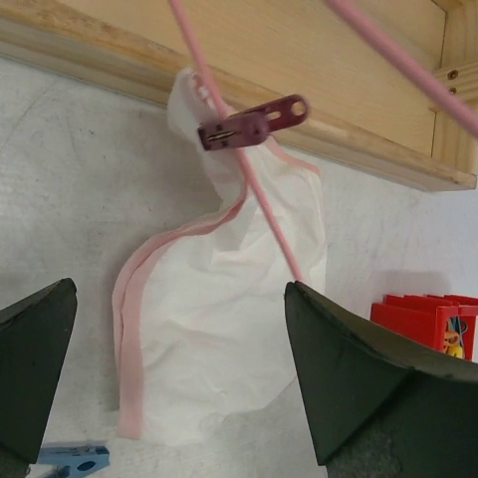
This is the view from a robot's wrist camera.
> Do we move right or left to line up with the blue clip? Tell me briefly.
From what I can see, left.
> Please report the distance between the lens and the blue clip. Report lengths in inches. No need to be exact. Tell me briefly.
Somewhere near 10 inches.
